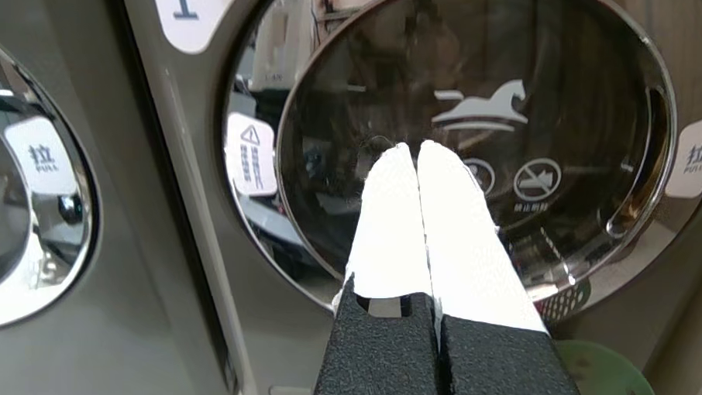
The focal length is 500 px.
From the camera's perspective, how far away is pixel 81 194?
0.611 meters

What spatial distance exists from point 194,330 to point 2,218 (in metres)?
0.306

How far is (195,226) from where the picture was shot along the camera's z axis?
646 millimetres

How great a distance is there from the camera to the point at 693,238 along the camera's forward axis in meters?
0.603

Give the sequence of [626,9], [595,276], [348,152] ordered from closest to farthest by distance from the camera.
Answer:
[626,9] → [348,152] → [595,276]

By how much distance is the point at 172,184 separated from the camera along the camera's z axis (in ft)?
2.143

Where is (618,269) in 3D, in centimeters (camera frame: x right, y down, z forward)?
(33.2, 9.0, 61.2)

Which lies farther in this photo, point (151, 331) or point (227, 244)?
point (151, 331)

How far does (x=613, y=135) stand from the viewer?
1.692 feet

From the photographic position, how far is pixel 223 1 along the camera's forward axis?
0.440 m

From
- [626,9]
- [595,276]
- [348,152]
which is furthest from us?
[595,276]

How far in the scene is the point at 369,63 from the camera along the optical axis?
1.554ft

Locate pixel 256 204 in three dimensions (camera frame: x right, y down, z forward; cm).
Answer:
(-10.6, 0.8, 57.8)

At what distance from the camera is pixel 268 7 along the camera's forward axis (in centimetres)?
44.3

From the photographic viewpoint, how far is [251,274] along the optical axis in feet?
2.179

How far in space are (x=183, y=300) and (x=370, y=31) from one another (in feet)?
1.644

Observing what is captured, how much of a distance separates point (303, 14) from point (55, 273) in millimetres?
497

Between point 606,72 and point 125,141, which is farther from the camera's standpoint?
point 125,141

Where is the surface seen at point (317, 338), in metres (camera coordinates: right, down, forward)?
(-0.046, 0.199, 0.725)

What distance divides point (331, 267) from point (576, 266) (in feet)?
0.990

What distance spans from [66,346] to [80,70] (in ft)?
1.510

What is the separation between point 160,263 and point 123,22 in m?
0.326
